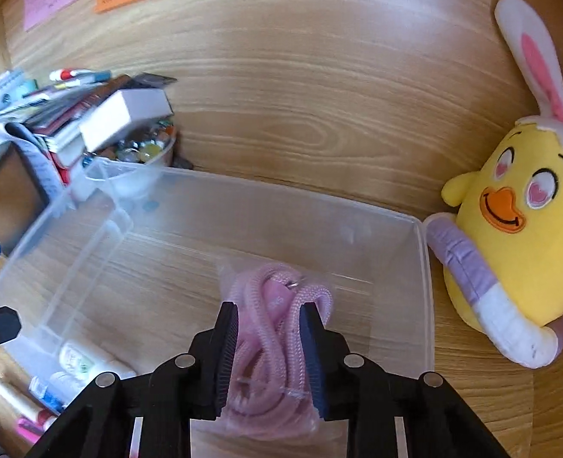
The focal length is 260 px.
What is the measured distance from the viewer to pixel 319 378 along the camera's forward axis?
72 millimetres

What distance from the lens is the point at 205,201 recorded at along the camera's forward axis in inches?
7.25

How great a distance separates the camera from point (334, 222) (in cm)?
17.0

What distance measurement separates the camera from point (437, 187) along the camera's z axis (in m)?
0.246

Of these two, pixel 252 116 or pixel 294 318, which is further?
pixel 252 116

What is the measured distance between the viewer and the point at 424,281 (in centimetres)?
12.5

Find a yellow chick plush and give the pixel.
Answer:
(529, 239)

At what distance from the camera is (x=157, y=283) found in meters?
0.192

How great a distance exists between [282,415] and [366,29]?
273 mm

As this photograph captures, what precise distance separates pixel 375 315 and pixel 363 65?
8.03 inches

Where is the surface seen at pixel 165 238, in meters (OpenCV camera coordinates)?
(-0.103, 0.008, 0.220)

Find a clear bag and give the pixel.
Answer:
(266, 305)

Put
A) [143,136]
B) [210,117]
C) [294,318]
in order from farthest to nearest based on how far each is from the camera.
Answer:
1. [210,117]
2. [143,136]
3. [294,318]

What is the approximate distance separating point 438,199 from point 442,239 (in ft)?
0.394

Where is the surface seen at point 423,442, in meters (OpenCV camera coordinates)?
(0.038, 0.053, 0.044)

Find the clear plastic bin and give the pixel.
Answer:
[425, 288]

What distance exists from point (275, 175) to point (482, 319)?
0.239 m

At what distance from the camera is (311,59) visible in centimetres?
19.5

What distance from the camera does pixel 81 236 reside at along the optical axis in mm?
218

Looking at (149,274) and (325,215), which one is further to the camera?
(149,274)
